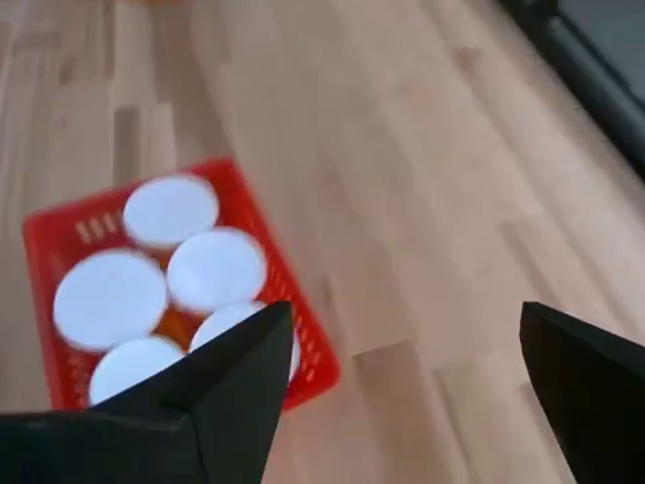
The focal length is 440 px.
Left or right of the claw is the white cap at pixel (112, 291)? For the white cap at pixel (112, 291), it's left.
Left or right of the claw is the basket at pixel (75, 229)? For the basket at pixel (75, 229), it's left.
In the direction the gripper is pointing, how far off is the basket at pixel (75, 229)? Approximately 4.9 in.
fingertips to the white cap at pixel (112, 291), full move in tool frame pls The gripper should go 5.0 in left, 1.3 in down and 3.1 in forward.
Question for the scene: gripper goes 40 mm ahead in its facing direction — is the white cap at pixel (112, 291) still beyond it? yep
